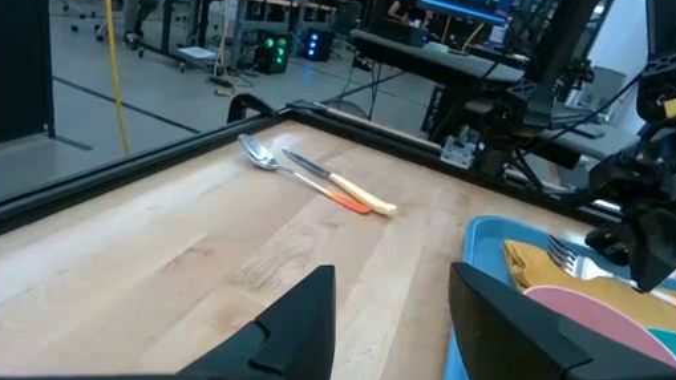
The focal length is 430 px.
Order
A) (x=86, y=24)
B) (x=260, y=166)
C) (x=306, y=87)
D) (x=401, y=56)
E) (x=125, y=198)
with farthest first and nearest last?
(x=86, y=24)
(x=306, y=87)
(x=401, y=56)
(x=260, y=166)
(x=125, y=198)

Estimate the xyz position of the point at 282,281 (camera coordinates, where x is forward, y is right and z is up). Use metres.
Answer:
(0.368, -0.048, -0.078)

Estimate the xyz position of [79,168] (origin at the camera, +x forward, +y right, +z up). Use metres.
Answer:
(2.094, -1.248, 0.104)

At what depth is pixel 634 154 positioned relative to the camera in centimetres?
46.4

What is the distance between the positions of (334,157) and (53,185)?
0.380m

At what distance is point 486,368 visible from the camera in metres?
0.082

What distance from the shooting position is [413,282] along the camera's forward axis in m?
0.414

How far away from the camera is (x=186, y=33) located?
13.326 ft

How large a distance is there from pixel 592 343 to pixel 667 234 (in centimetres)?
45.7

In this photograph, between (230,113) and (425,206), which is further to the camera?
(230,113)

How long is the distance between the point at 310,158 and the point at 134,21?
155.89 inches

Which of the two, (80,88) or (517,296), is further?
(80,88)

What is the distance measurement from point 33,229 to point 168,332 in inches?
6.16

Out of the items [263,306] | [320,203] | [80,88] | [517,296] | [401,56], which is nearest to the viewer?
[517,296]

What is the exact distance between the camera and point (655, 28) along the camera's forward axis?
1.628 feet

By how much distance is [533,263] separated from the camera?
0.485 m

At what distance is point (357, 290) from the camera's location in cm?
38.1

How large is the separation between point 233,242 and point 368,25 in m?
1.104

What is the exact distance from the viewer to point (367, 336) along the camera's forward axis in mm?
331

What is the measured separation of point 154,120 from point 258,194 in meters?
2.652

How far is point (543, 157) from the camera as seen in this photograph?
1.042 metres

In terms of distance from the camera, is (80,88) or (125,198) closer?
(125,198)

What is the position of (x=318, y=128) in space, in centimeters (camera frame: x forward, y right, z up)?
(78.6, -3.6, 11.1)
